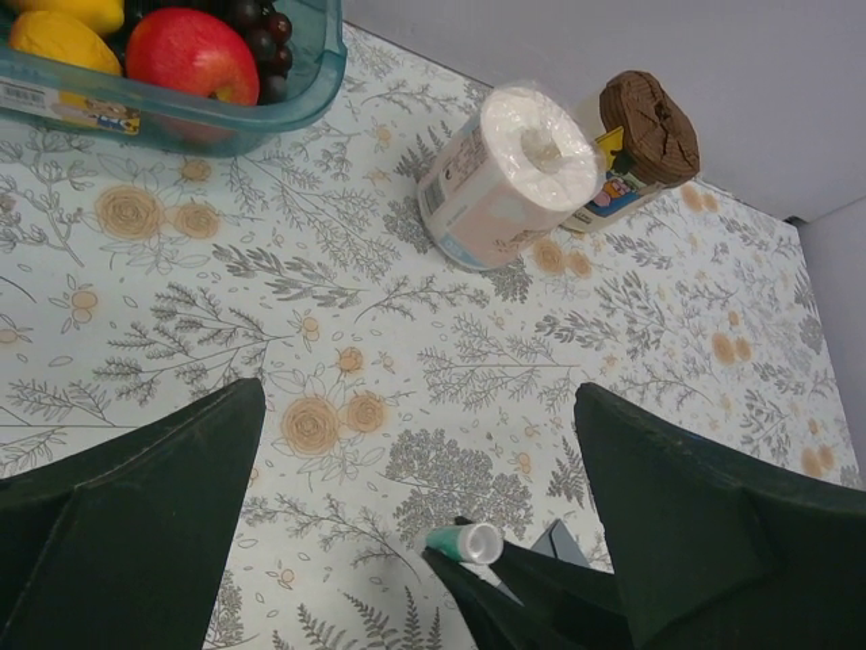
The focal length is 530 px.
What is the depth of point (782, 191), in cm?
75.0
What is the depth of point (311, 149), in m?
0.423
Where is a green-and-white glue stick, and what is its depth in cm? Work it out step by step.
Pixel: (476, 542)
Opposite edges: (464, 526), (464, 561)
Size in pixels = 561 − 526 = 35 px
Real size ≈ 1.7 cm
Distance = focal length × real size / size in pixels = 530 × 1.7 / 35 = 25.7 cm
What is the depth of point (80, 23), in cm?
31.6
